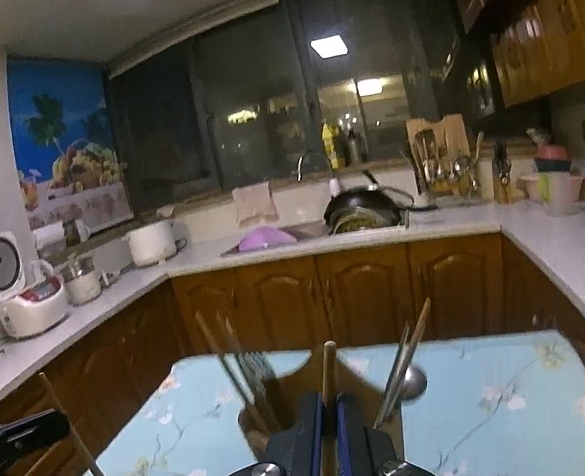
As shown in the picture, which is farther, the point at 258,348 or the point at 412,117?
the point at 412,117

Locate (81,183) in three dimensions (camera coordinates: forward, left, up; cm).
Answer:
(197.9, 131.1, 39.2)

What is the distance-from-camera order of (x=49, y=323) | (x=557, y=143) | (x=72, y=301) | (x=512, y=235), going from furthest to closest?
(x=557, y=143) > (x=72, y=301) > (x=49, y=323) > (x=512, y=235)

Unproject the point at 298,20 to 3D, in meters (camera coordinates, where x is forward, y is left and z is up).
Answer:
(1.885, -0.004, 1.303)

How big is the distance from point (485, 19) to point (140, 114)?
84.49 inches

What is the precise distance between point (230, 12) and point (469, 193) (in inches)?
68.53

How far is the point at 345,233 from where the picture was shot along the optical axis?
55.88 inches

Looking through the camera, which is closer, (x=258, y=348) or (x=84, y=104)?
(x=258, y=348)

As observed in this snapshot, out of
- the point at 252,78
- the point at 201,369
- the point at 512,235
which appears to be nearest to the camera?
the point at 201,369

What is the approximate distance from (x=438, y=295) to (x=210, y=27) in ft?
6.647

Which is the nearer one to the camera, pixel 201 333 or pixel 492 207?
pixel 492 207

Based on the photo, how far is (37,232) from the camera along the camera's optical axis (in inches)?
59.35

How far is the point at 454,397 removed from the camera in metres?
0.440

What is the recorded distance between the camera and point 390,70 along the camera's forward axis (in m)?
1.803

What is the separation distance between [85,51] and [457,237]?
243.3cm

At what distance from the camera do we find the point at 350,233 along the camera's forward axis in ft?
4.589

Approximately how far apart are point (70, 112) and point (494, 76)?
2.487 m

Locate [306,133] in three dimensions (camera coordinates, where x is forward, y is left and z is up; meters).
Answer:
(2.013, -0.068, 0.601)

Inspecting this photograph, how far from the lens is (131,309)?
137.1cm

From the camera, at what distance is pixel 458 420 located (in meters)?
0.395

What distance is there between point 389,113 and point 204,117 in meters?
1.114

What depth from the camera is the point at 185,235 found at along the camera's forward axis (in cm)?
218.9

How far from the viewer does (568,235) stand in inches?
34.10
